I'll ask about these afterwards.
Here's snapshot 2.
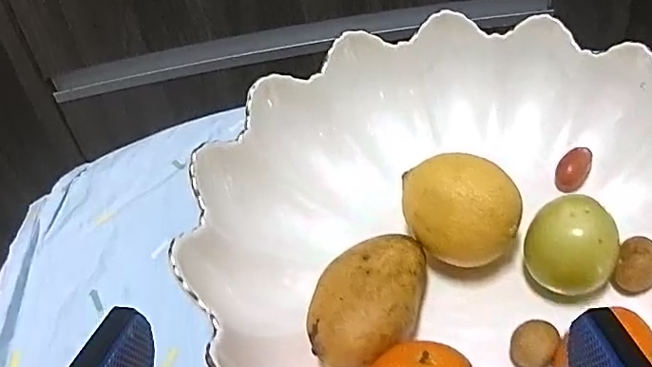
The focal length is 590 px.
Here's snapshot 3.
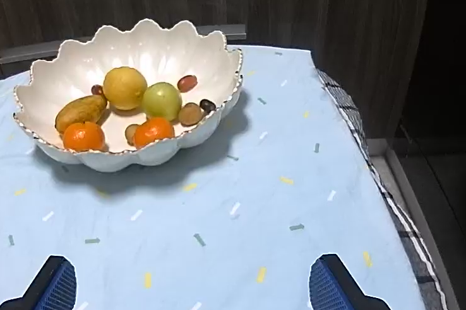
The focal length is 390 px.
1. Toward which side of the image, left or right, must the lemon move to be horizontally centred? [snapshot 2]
left
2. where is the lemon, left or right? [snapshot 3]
left
